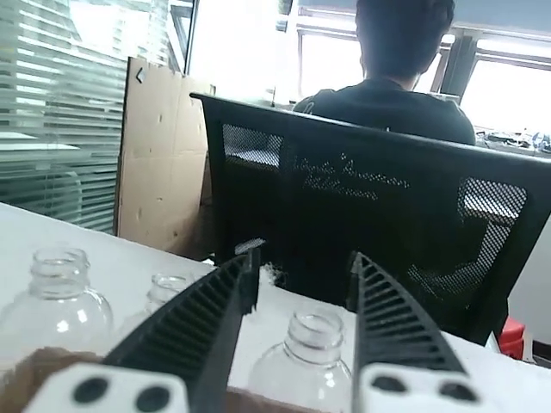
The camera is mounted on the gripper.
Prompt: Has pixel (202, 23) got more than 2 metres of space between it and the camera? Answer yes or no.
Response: No.

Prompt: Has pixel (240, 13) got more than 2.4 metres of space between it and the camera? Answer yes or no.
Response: No.

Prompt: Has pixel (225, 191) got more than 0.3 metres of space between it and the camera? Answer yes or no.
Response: Yes.

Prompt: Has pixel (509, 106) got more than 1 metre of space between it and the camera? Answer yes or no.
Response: Yes.

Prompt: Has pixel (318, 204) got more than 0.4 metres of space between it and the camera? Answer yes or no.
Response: Yes.

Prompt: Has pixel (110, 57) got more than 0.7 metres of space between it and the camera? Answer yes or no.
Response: Yes.

